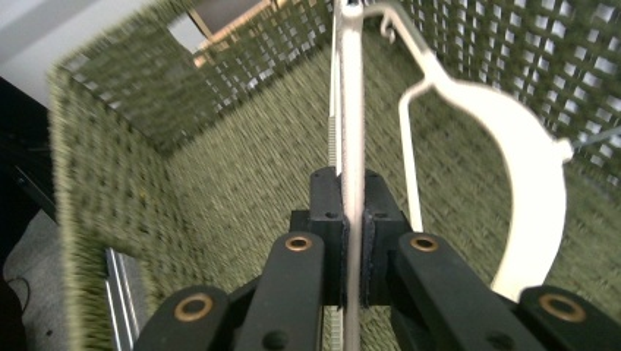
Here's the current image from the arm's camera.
Please tell me the depth of the basket located at (242,176) as seen from the camera. Reply in plain English.

In camera coordinates, the basket located at (242,176) has a depth of 27.7 cm.

Who is nearer to the camera, the surface at (456,51) or the surface at (15,187)? Reply in plain English.

For the surface at (456,51) versus the surface at (15,187), closer to the camera is the surface at (456,51).

How far is the surface at (217,101) from where the picture was taken? Reply in plain English.

From the viewpoint of this photo, the surface at (217,101) is 30.7 cm away.

